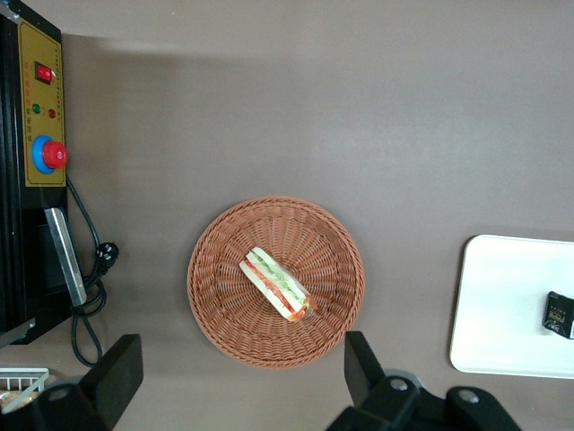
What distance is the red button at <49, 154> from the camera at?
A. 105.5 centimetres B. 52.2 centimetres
B
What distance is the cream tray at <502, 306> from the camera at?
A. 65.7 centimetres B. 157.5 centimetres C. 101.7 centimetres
A
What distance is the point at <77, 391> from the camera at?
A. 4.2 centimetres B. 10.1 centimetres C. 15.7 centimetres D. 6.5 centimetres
B
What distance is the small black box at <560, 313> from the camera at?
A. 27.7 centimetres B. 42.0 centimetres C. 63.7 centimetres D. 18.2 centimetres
C
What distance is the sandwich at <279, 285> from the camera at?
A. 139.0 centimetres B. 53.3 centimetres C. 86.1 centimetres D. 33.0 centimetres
B
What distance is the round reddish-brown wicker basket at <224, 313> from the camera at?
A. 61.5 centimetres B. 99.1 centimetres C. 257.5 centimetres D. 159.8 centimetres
A
